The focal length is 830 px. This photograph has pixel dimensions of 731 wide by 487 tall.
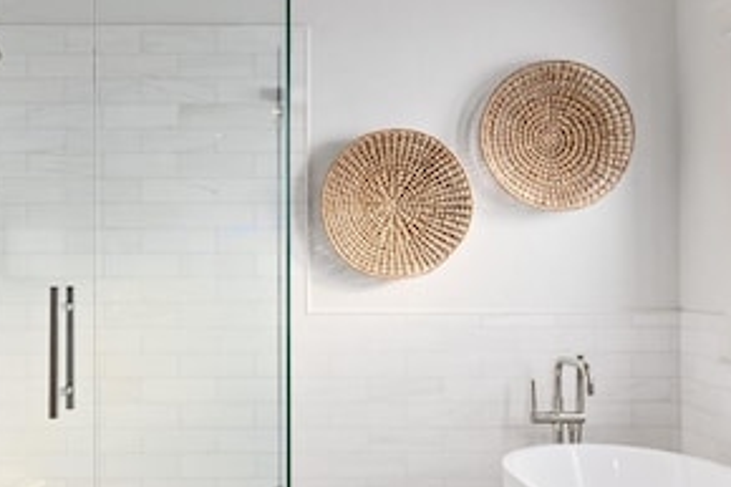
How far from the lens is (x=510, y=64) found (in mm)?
3675

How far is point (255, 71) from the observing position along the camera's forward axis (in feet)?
7.70

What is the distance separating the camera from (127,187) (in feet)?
7.12

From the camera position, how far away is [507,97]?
11.8ft

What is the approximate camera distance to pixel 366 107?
3.59 meters

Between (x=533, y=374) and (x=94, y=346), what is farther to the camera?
(x=533, y=374)

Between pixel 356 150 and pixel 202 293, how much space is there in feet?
4.68

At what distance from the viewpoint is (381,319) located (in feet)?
11.7

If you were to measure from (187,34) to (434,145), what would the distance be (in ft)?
4.93

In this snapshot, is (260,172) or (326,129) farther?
(326,129)

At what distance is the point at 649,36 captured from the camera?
377cm

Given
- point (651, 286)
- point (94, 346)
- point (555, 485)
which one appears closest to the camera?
point (94, 346)

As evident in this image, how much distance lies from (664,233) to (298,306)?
1591mm

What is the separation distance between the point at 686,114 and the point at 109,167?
2.57m

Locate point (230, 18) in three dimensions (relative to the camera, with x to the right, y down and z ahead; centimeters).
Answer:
(-38, -63, 232)

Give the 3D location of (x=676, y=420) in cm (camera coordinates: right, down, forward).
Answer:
(131, 76, 372)

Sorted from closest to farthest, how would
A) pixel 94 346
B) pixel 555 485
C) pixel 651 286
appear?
pixel 94 346, pixel 555 485, pixel 651 286

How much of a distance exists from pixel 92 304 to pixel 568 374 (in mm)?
2225

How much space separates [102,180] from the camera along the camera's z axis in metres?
2.15

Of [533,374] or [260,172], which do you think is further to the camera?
[533,374]

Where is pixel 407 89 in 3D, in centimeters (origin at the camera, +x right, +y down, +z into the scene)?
(16, -65, 362)

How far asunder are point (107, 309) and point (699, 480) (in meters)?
2.13

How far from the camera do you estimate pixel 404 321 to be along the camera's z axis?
3.57 m
